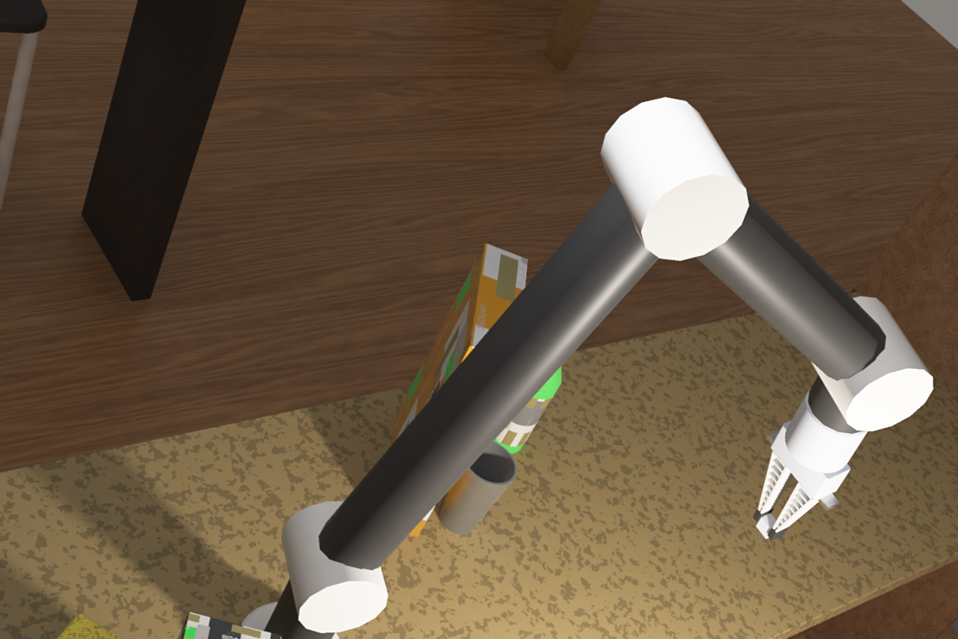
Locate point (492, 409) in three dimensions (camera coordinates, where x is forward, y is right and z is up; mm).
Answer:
(1186, 12, -79)

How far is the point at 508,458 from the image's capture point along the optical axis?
5.473ft

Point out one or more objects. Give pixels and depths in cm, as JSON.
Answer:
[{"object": "block", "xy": [766, 524], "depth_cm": 152.7}]

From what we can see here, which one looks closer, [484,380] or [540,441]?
[484,380]

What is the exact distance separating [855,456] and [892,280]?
0.46 metres

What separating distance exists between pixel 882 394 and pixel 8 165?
1.93 m

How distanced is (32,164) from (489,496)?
1643 millimetres

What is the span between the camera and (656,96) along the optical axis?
4206 millimetres

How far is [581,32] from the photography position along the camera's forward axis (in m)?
4.00

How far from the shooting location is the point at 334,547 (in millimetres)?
1302

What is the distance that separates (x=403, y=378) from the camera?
2822 mm

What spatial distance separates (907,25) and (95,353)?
13.419 ft

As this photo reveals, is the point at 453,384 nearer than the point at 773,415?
Yes

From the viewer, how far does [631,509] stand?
1850 mm

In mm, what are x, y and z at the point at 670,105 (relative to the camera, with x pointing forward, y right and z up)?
(1078, 153, 170)

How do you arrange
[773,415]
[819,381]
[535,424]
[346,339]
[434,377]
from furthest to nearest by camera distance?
1. [346,339]
2. [773,415]
3. [535,424]
4. [434,377]
5. [819,381]

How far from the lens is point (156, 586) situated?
147.0cm

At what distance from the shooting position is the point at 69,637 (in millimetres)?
1356
